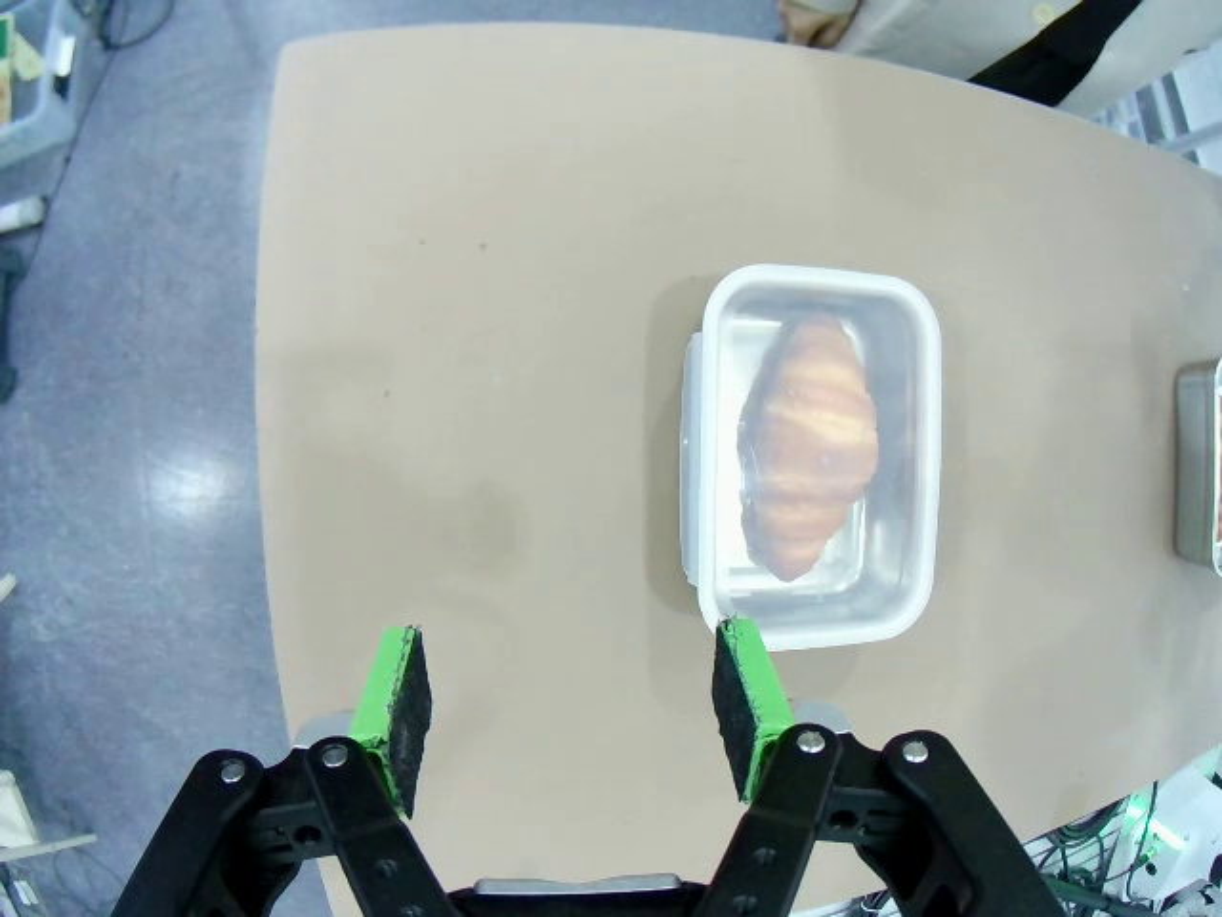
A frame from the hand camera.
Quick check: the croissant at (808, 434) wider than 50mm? Yes
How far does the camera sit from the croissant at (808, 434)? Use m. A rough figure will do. 0.38m
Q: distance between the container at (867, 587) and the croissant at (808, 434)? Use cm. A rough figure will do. 10cm
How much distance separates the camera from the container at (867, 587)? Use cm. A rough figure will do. 40cm
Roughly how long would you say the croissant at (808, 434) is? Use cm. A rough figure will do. 14cm
